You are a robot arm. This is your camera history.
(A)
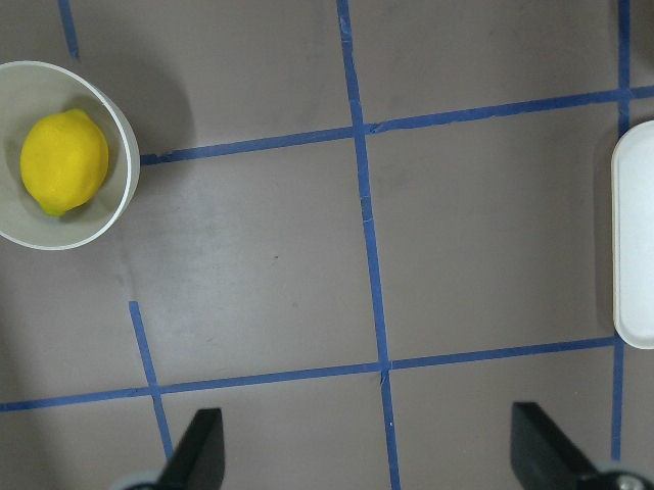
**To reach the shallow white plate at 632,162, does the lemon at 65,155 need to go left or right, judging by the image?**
Right.

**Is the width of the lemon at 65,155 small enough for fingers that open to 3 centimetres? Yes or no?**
No.

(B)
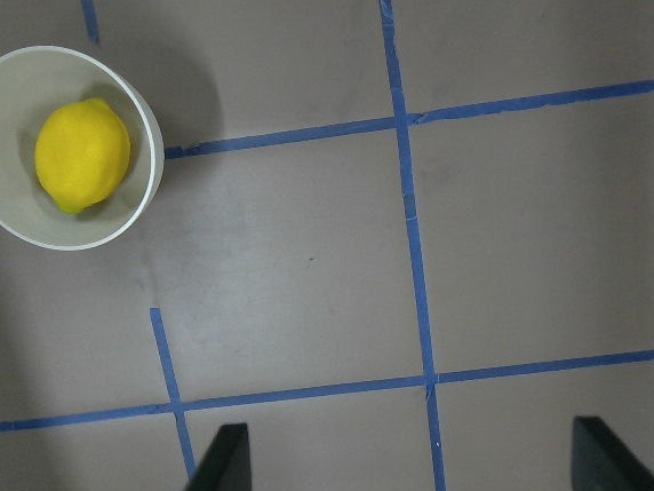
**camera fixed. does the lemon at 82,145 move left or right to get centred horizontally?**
Right.

